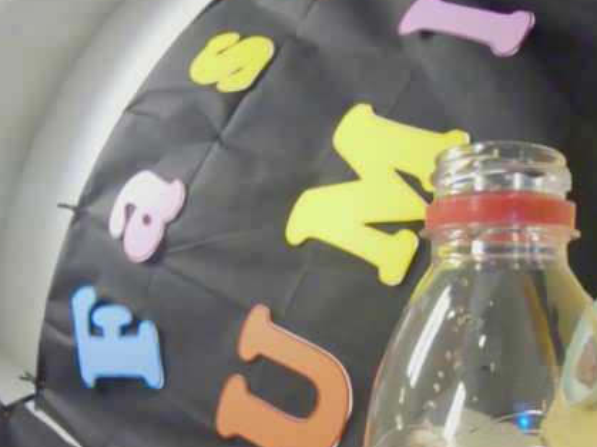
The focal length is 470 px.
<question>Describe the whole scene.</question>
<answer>Colorful letter cutouts in blue, pink, yellow and orange are spread over a creased black sheet with a curved edge. A clear, uncapped plastic bottle with a red ring around its neck stands in front on the right. A pale, whitish surface shows beyond the sheet on the left.</answer>
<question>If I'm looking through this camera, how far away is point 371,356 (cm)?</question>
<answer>Point 371,356 sits about 83.8 cm away.</answer>
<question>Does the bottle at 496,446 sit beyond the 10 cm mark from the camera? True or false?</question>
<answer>false</answer>
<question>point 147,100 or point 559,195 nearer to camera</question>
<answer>Closer: point 559,195</answer>
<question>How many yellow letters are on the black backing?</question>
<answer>There are two yellow letters.</answer>
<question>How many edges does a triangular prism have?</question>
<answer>Nine edges</answer>
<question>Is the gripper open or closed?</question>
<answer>I can't tell, since no gripper jaws are clearly visible in the photo.</answer>
